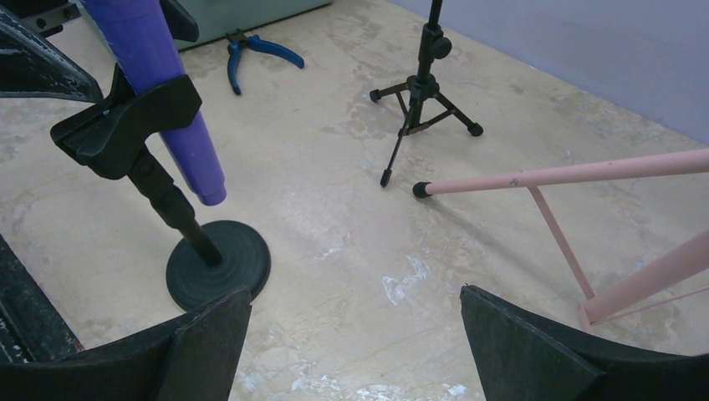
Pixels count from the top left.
Operator: Work out how far the gripper fingertips are from the black stand at (421, 87). Report lengths in centimeters.
Robot: Around 33.6 centimeters
Operator: How far ahead, along the approach direction, is the pink rack leg at (683, 262) from the gripper fingers in centimeters?
Robot: Around 6.0 centimeters
Operator: How far should the hand move laterally to line up with the pink rack leg at (683, 262) in centimeters?
Robot: Right by 21.1 centimeters
